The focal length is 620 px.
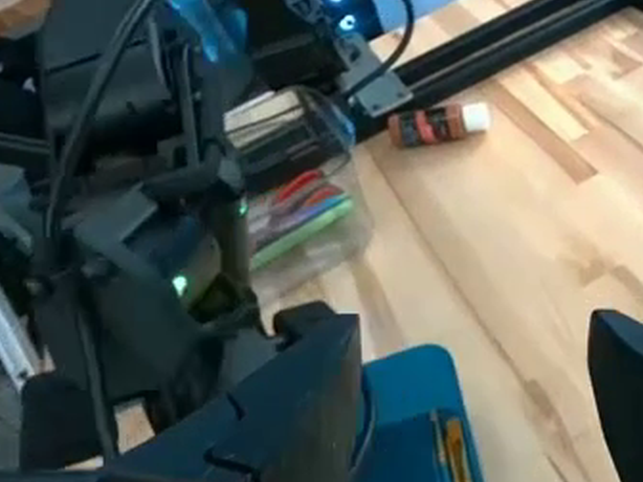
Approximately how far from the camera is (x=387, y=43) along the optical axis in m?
0.789

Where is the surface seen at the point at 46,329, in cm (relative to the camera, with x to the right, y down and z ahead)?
(-10.6, 3.5, 26.7)

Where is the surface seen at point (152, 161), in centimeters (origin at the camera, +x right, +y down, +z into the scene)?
(-7.5, -3.6, 30.0)

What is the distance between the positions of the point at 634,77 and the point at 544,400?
14.40 inches

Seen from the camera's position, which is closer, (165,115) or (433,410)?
(165,115)

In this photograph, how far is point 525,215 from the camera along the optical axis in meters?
0.529

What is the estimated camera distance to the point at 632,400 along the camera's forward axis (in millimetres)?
84

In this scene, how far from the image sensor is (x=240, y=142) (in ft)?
2.348

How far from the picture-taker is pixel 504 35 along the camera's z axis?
27.53 inches

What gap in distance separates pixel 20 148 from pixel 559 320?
1.590 feet

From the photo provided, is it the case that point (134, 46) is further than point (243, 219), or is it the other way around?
point (243, 219)

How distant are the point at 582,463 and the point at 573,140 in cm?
31.3

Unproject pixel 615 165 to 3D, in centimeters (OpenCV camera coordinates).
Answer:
(26.3, -6.8, 52.4)

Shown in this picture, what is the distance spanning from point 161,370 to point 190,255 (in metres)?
0.049

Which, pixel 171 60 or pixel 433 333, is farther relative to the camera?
pixel 433 333

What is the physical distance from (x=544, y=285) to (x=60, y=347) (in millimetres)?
347

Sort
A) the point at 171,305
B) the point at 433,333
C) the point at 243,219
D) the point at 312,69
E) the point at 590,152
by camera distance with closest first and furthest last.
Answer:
the point at 171,305
the point at 243,219
the point at 433,333
the point at 590,152
the point at 312,69

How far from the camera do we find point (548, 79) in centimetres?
63.8

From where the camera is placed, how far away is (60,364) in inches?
10.67

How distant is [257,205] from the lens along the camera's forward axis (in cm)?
67.6

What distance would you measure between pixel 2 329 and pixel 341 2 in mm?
1962

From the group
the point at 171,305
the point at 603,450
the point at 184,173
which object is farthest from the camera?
the point at 603,450

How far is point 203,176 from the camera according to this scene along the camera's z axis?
11.43 inches
